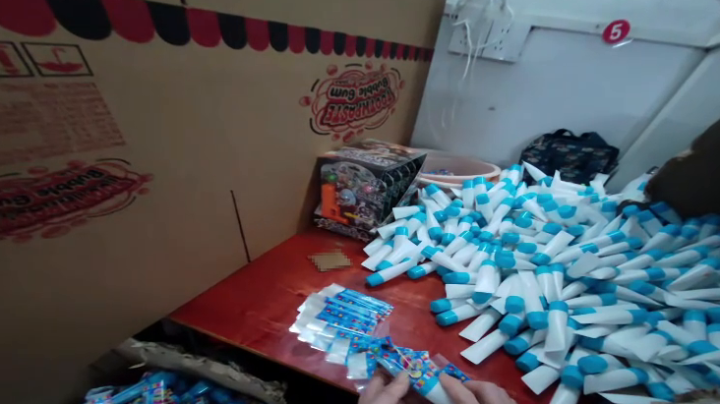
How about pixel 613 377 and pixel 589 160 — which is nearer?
pixel 613 377

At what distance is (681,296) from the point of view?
426mm

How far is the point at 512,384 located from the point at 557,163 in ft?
2.345

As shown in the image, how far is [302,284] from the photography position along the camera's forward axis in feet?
1.720

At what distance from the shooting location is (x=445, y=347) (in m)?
0.399

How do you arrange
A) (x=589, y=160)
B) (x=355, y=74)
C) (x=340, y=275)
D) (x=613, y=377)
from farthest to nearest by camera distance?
(x=589, y=160), (x=355, y=74), (x=340, y=275), (x=613, y=377)

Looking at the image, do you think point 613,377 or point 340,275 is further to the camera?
point 340,275

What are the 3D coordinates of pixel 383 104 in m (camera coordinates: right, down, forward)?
(0.060, -0.280, 0.810)

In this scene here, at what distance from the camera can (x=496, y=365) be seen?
36.5cm

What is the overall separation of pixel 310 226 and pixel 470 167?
0.563m

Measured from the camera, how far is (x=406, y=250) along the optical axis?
602mm

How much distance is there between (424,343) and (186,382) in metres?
0.433

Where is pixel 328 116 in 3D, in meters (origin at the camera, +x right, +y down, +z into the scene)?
(-0.049, -0.188, 0.630)

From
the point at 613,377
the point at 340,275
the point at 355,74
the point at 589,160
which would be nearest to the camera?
the point at 613,377

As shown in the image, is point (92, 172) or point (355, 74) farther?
point (355, 74)

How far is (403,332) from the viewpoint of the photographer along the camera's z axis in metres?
0.434

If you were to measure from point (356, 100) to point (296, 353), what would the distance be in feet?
1.997

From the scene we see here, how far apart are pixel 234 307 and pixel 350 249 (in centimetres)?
25.3

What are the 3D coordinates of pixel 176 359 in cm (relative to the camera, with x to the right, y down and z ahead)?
(-28.2, 31.6, 44.5)

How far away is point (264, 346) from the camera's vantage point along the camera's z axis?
394 mm

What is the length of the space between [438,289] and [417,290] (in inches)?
1.54

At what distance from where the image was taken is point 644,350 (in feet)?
1.074

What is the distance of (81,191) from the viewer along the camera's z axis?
0.320 m
